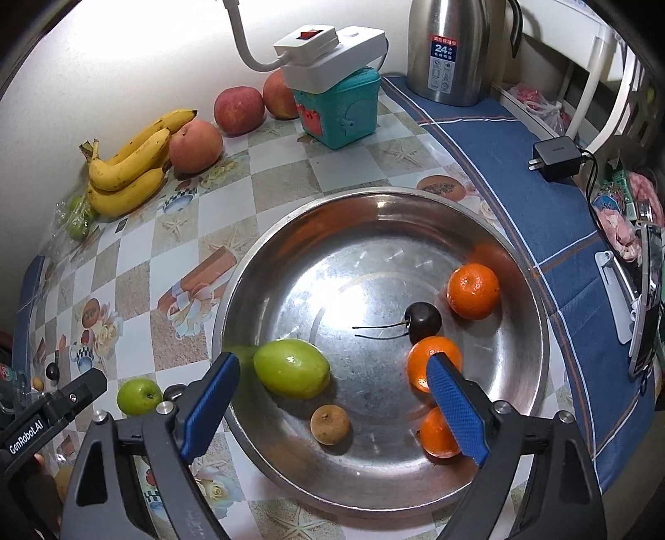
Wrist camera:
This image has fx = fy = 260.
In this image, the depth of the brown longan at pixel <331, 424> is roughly 0.140 m.
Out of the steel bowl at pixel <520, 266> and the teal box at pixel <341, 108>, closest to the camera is the steel bowl.
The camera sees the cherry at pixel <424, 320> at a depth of 0.158 m.
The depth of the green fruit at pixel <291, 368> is 0.143 m.
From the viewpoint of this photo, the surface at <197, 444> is 0.060 m away.
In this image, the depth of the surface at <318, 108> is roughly 0.209 m.
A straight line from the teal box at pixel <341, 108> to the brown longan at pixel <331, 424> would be 0.267 m long.
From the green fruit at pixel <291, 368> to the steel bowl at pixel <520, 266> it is 0.174 m.
